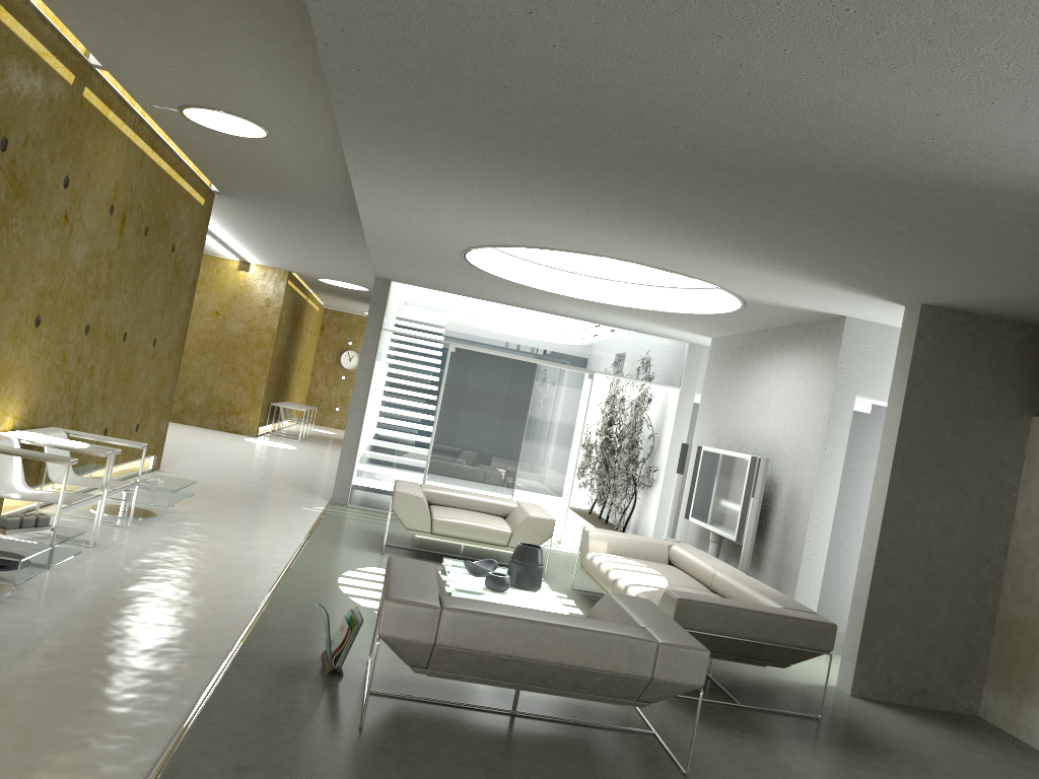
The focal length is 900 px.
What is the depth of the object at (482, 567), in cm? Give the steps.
Opposite edges: (464, 567), (498, 564)
True span ≈ 24.8 cm
Apparent span = sqrt((498 - 464)^2 + (567 - 564)^2) = 34 px
Depth = focal length * true span / apparent span = 900 * 24.8 / 34 = 656.5 cm
